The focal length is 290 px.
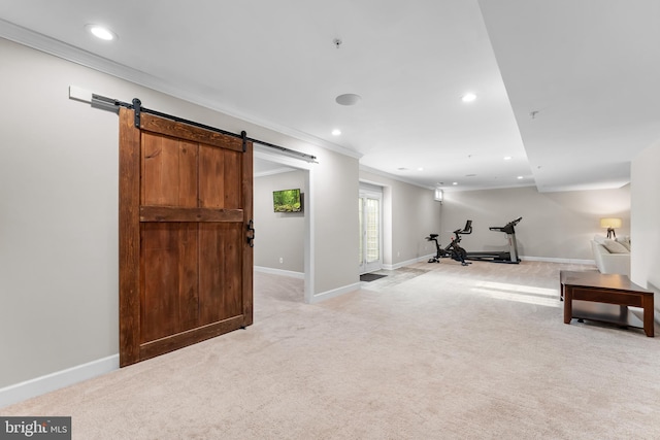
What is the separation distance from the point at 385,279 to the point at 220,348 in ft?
13.6

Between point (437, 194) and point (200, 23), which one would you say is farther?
point (437, 194)

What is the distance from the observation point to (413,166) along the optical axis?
658 cm

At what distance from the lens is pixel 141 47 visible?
2.20m

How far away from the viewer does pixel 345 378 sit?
2.28m

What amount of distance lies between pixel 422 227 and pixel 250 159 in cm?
722

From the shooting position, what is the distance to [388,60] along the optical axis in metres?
2.32

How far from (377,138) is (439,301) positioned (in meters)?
2.67

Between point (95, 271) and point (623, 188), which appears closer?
point (95, 271)

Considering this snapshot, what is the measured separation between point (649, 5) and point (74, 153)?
142 inches

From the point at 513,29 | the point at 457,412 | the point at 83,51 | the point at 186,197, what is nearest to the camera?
the point at 513,29

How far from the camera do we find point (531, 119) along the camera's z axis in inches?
115

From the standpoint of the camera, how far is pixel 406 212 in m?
8.53

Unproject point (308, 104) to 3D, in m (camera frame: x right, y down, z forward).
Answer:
(-0.23, -1.26, 3.20)

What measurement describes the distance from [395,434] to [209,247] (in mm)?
2370

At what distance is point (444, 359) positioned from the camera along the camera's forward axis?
2.60 metres

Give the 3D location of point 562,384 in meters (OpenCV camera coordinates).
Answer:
(1.72, 1.22, 2.17)

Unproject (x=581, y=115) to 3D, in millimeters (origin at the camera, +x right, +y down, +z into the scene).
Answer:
(2474, -1026, 2896)

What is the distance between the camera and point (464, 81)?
266 centimetres

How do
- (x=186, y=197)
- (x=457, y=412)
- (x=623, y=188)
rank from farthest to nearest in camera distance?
1. (x=623, y=188)
2. (x=186, y=197)
3. (x=457, y=412)

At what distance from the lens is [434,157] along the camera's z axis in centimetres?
565

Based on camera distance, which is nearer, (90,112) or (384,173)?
(90,112)

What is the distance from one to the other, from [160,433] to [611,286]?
4425mm
